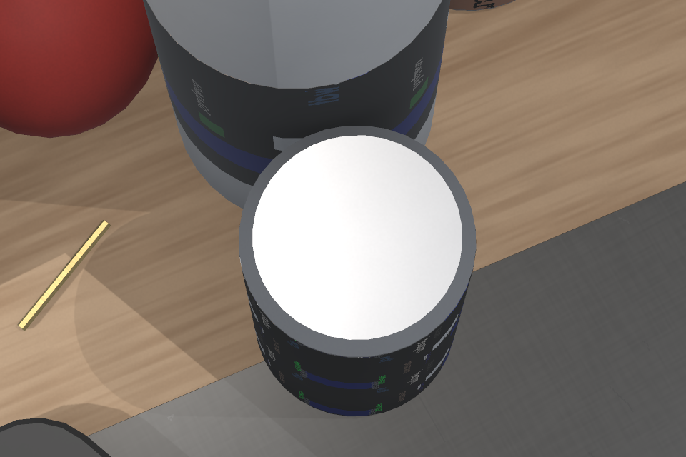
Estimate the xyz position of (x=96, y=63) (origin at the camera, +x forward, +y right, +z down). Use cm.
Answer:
(67.4, -7.7, -5.2)

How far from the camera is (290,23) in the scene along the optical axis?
518 millimetres

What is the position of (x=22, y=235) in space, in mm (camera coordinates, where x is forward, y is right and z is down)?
(720, -107, 2)

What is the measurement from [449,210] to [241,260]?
59 mm

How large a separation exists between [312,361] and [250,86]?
0.285 ft

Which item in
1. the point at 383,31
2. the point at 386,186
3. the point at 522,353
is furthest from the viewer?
the point at 522,353

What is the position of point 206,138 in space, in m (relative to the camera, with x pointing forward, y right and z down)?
(0.657, -0.041, -0.027)

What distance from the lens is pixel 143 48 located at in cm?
68.6

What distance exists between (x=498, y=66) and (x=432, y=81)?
88 mm

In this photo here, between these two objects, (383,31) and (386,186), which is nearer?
(383,31)

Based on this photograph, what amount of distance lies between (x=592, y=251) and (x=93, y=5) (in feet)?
0.607

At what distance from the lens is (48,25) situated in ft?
2.187

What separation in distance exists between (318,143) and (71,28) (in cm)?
10.9

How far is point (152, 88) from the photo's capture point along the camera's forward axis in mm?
732

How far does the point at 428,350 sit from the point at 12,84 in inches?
6.24

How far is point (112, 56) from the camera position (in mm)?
676

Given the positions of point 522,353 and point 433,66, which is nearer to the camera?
point 433,66

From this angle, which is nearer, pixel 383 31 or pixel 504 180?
pixel 383 31

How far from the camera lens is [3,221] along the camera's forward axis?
72.1 cm

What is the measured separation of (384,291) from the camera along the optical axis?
0.591m

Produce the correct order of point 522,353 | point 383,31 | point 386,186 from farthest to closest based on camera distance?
point 522,353, point 386,186, point 383,31

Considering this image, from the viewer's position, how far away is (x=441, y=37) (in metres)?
0.621

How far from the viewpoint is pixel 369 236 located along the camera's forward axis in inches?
23.41
